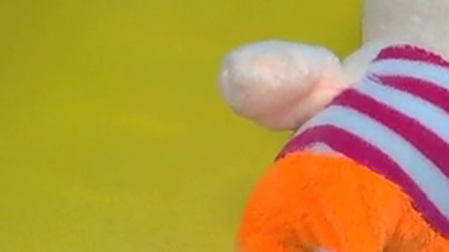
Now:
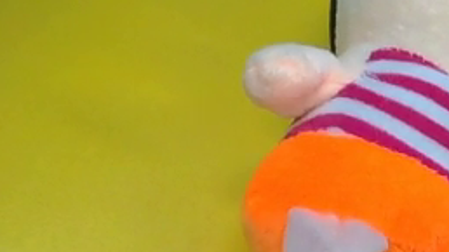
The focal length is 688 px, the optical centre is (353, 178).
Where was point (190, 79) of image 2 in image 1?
[176, 99]
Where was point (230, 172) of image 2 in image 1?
[240, 200]
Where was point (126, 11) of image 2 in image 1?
[91, 35]
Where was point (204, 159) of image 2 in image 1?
[207, 189]
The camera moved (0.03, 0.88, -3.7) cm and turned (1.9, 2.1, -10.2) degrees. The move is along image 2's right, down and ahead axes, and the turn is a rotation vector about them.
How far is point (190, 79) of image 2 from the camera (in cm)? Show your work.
In image 1: (176, 99)
Lens distortion: small
With the camera's turn undone = (176, 99) rotated by (-1.9, -2.1, 10.2) degrees = (165, 89)
Disparity in x = 165 − 190 = -25 px
Pixels from centre = 165 − 353 = -188 px
Depth = (focal length × move right − pixels from centre × move ahead) ÷ disparity = (688 × 0.03 − (-188) × (-3.7)) ÷ (-25) = (20.64 − 695.6) ÷ (-25) = -674.96 ÷ (-25) = 27.0 cm
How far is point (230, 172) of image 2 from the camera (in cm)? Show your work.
In image 1: (240, 200)
Lens distortion: small
With the camera's turn undone = (240, 200) rotated by (-1.9, -2.1, 10.2) degrees = (210, 200)
Disparity in y = 200 − 172 = 28 px
Pixels from centre = 200 − 178 = 22 px
Depth = (focal length × move down − pixels from centre × move ahead) ÷ disparity = (688 × 0.88 − 22 × (-3.7)) ÷ 28 = (605.44 − (-81.4)) ÷ 28 = 686.84 ÷ 28 = 24.5 cm
